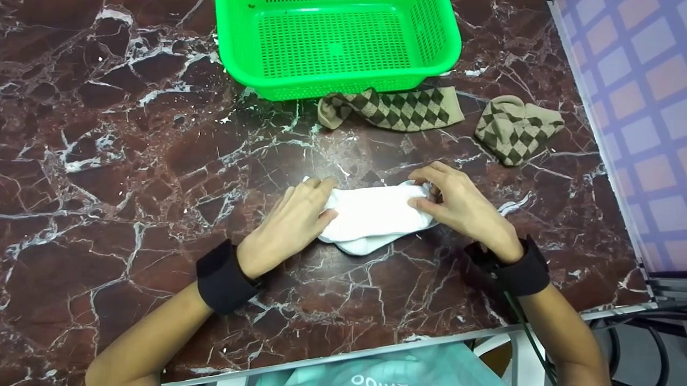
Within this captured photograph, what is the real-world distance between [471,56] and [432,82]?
11.1 cm

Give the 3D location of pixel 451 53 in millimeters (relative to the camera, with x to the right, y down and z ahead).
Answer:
(172, -235, 457)

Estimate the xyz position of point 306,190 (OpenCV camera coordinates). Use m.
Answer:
(-0.050, -0.010, 0.355)

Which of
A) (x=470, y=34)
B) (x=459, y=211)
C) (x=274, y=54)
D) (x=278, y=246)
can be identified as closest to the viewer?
(x=278, y=246)

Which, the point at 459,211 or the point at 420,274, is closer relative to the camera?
the point at 459,211

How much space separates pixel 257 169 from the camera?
472 millimetres

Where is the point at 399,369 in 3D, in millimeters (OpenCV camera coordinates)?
(78, 251, 414)

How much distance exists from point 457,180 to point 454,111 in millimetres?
215

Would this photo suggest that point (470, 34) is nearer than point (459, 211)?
No

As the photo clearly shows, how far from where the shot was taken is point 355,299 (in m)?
0.436

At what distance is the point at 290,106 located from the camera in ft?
1.664

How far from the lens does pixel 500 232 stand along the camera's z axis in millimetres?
350

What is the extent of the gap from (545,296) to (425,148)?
28.6 cm

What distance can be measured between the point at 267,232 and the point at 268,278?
0.433 feet

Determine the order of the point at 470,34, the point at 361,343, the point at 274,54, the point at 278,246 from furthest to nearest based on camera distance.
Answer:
the point at 470,34
the point at 274,54
the point at 361,343
the point at 278,246

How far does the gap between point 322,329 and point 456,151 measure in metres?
0.383

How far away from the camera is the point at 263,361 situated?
40.2cm

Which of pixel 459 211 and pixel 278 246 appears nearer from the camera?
pixel 278 246

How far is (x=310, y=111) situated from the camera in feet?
1.663

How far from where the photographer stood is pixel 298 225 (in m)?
0.336

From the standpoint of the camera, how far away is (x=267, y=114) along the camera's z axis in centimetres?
49.8

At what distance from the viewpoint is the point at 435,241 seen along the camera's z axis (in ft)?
1.553

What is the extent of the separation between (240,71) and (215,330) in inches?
14.83
